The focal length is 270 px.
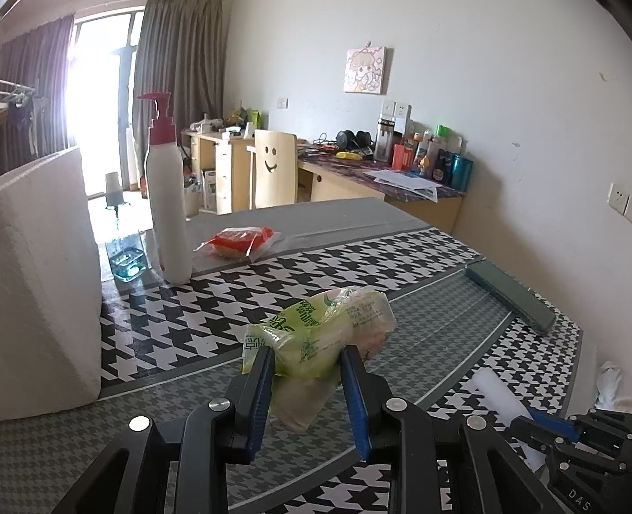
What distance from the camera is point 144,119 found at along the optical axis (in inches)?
97.34

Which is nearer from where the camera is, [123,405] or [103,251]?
[123,405]

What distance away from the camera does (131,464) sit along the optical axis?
41 millimetres

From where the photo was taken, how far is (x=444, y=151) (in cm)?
99.1

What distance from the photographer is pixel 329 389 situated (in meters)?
0.112

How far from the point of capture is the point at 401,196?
692 mm

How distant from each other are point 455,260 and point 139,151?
3.483 m

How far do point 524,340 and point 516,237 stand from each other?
0.847 m

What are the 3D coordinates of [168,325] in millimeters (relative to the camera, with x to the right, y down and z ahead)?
(-131, 58, 209)

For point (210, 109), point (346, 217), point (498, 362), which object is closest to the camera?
point (498, 362)

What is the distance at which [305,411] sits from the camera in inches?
4.10

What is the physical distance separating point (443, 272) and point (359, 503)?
312mm

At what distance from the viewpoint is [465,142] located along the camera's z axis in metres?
0.949

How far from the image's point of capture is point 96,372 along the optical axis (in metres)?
0.136

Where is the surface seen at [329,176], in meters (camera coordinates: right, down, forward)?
(0.045, -0.264, 0.866)

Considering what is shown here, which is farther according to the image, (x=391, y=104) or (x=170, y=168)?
(x=391, y=104)

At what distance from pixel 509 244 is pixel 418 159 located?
51.6 centimetres

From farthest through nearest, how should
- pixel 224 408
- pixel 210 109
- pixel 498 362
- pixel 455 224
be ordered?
pixel 210 109
pixel 455 224
pixel 498 362
pixel 224 408

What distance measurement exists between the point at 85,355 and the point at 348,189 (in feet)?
2.519

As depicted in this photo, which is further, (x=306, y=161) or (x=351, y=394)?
(x=306, y=161)

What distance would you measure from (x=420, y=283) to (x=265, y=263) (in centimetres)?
19.0

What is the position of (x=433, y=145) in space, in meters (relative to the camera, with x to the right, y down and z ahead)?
(0.494, -0.482, 1.004)

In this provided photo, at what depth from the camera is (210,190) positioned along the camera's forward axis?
2.239m
